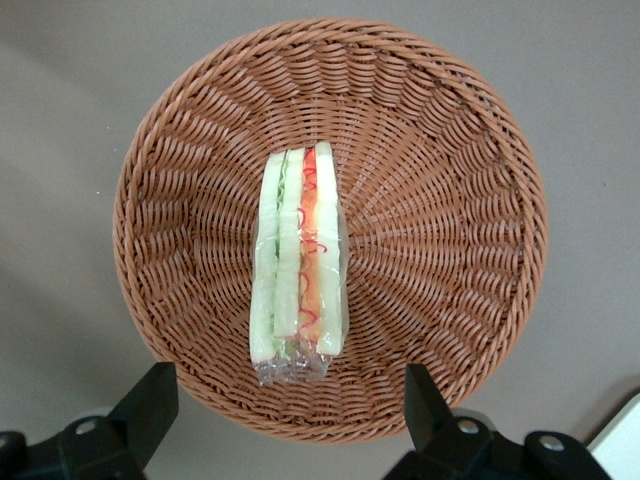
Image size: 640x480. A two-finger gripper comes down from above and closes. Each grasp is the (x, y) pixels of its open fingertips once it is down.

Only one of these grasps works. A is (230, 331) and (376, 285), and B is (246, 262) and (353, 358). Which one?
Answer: A

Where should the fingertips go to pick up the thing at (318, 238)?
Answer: [[245, 306], [351, 285]]

